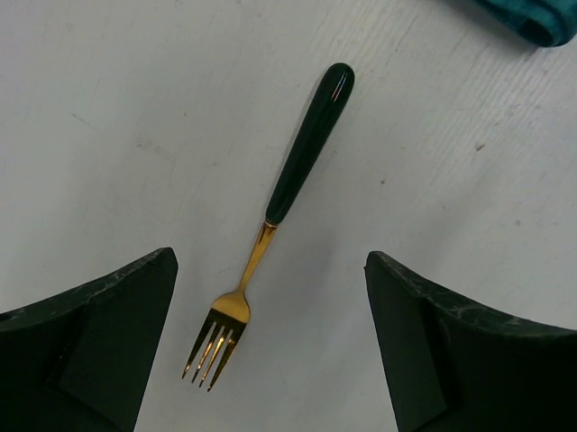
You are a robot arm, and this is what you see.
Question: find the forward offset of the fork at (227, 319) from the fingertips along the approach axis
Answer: 0.6 cm

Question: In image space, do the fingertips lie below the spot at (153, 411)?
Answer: no

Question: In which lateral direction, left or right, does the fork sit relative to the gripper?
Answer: left

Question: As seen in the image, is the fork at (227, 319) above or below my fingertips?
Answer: below

